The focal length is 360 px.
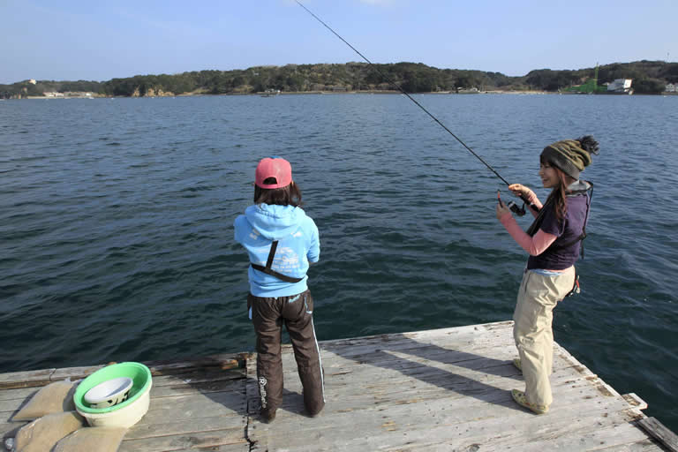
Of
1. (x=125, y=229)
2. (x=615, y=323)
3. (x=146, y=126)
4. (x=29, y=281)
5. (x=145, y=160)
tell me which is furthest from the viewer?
(x=146, y=126)

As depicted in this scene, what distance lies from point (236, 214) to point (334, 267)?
182 inches

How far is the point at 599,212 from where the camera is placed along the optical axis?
1134cm

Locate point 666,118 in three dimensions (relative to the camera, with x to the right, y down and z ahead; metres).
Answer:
(37.37, -12.22, 40.75)

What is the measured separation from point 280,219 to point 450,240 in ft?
24.0

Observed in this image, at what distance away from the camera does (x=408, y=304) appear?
263 inches

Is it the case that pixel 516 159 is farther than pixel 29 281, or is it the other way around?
pixel 516 159

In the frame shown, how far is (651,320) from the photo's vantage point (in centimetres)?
613

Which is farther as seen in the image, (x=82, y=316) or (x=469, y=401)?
(x=82, y=316)

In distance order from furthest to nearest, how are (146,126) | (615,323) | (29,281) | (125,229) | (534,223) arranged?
(146,126) > (125,229) > (29,281) > (615,323) > (534,223)

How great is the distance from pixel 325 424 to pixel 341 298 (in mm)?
3802

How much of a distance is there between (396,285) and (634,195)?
37.4 ft

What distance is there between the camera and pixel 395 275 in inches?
298

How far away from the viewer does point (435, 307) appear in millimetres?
6602

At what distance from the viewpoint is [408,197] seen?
41.5 ft

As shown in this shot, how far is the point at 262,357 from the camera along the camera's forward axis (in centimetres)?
295

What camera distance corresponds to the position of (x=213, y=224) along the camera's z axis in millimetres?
10305

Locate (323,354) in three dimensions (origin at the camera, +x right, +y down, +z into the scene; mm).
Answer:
(-174, 1445, 4023)

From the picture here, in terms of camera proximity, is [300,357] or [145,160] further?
[145,160]

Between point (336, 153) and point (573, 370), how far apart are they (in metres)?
18.3

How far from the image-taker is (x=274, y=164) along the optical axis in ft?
8.71

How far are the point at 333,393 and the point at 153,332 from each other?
4038 millimetres

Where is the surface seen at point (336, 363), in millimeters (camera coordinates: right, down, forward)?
(-24, 1483, 3863)
